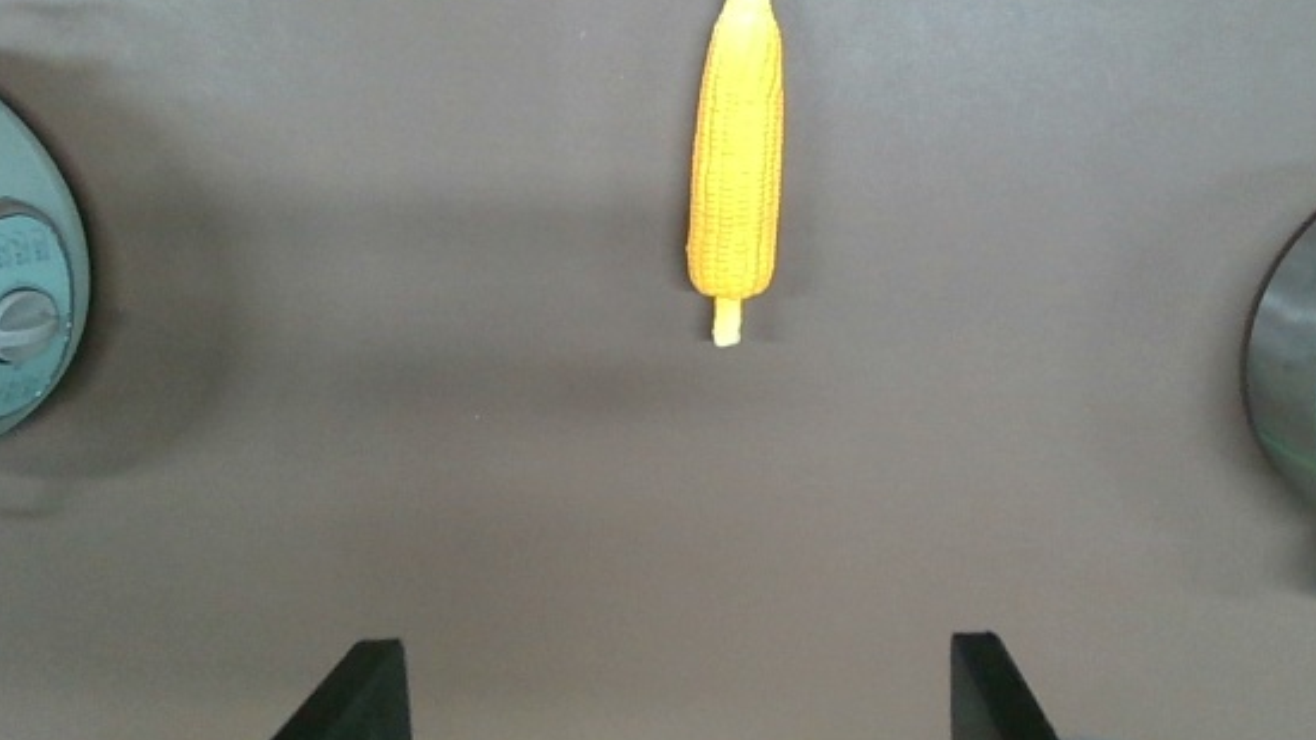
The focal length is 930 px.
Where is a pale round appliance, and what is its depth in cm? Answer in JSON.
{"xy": [29, 235], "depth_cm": 47.8}
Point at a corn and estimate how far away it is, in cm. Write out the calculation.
Location: (741, 115)
Opposite edges: (696, 150), (779, 156)
Size in pixels = √((779 - 696)² + (156 - 150)²) = 83 px
Actual size ≈ 4.5 cm
Depth = focal length × actual size / size in pixels = 930 × 4.5 / 83 = 50.4 cm
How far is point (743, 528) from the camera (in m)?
0.58
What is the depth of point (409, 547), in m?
0.59
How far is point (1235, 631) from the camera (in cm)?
58.8
